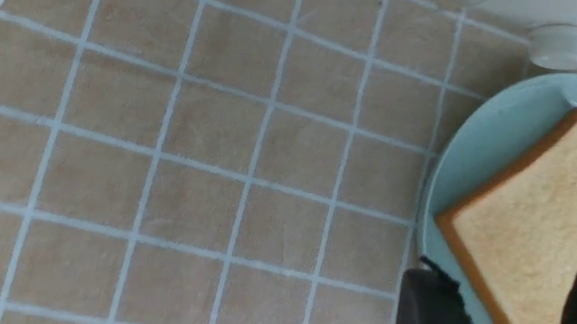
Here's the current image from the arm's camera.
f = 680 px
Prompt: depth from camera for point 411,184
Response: Maybe 38.3 cm.

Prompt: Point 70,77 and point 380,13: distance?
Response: About 17.0 cm, straight-line.

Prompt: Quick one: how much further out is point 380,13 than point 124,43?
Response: By about 5.4 cm.

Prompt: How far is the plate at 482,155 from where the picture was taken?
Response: About 39.1 cm from the camera.

